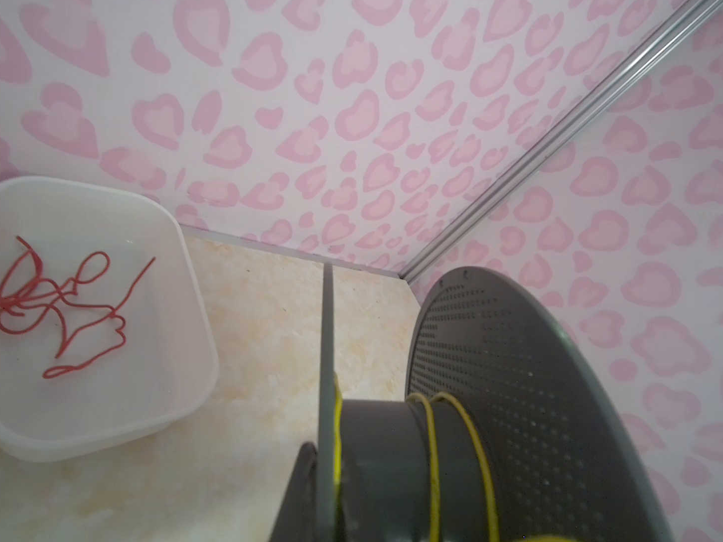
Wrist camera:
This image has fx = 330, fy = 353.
The spot at 189,93 or the spot at 659,204, farther from camera? spot at 659,204
The spot at 479,282 or the spot at 279,259, farther from camera? spot at 279,259
The spot at 499,380 or the spot at 687,67, farther from camera? spot at 687,67
Say whether the spot at 346,11 is located less than 70 cm from the camera that shot this. Write 1 for yes and 0 for no. 1
